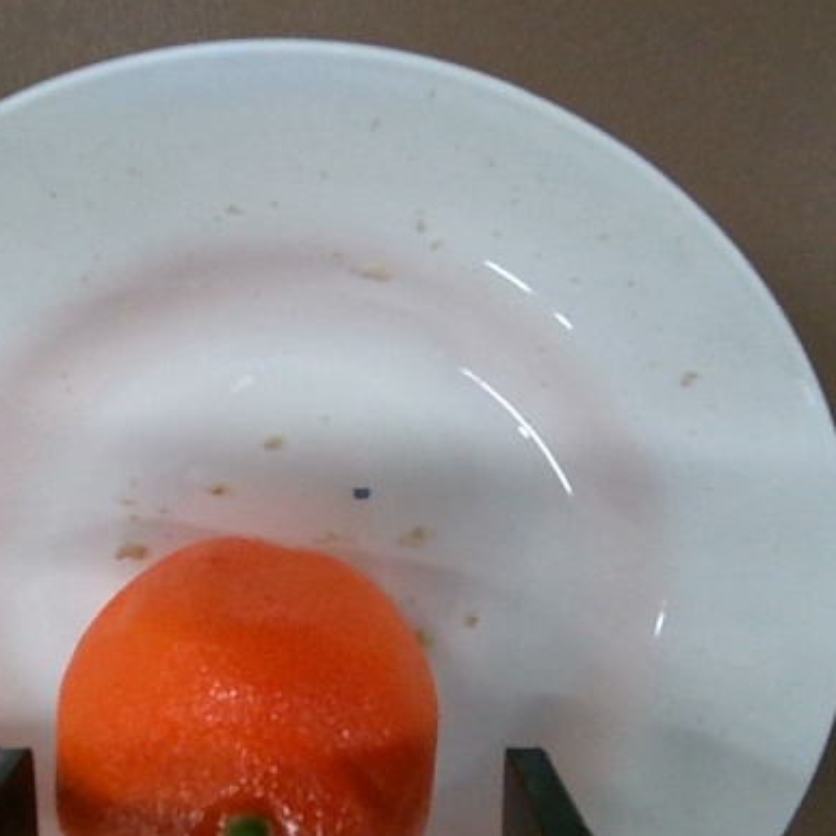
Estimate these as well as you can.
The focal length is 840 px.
From the wrist cam's point of view, where is the plate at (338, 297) relative to the gripper's aim, horizontally and vertically (cm)?
1.3 right / 9.3 up
to get to the orange, which way does the gripper go and how far on each axis
(Unit: cm)
0.2 left / 2.3 up / 3.1 back
What is the projected distance from the fingertips to the plate along the approach direction (cm)? Digits only.
1.2
